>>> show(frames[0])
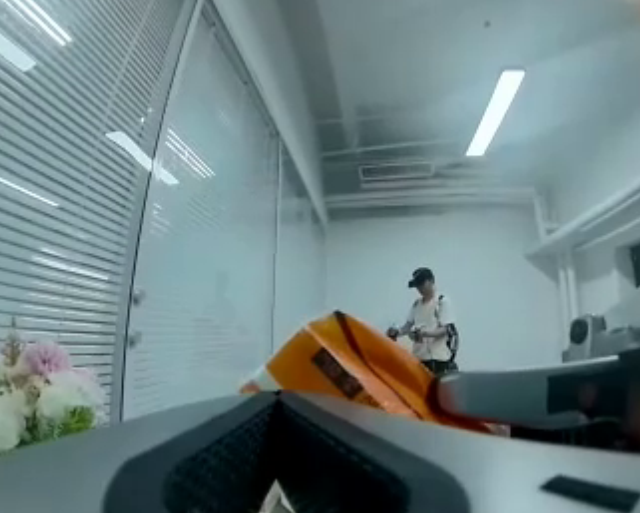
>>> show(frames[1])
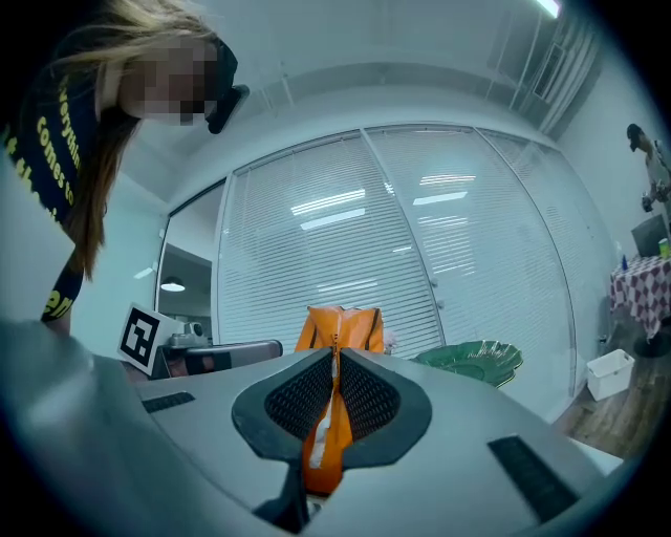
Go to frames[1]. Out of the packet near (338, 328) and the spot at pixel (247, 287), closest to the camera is the packet near (338, 328).
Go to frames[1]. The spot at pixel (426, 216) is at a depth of 0.72m.
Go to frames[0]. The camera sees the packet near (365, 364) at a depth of 0.17m.
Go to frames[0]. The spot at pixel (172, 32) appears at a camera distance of 0.76m.
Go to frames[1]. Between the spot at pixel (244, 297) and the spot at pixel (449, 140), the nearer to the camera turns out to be the spot at pixel (244, 297).
